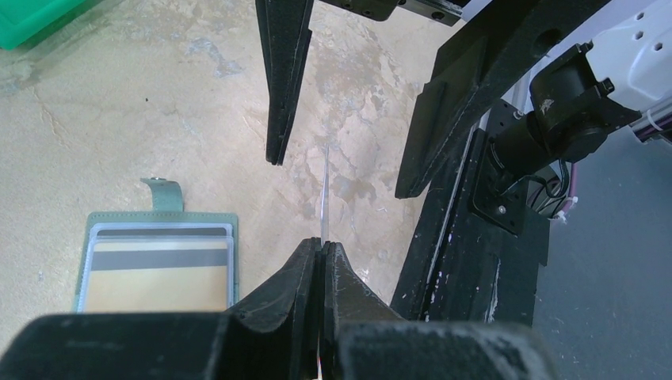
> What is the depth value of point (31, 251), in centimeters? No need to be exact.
23 centimeters
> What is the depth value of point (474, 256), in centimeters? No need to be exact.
36 centimeters
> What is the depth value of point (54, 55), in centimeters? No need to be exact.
29 centimeters
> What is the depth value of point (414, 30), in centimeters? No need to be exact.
50 centimeters
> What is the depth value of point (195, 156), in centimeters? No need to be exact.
30 centimeters
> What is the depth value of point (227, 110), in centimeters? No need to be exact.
33 centimeters
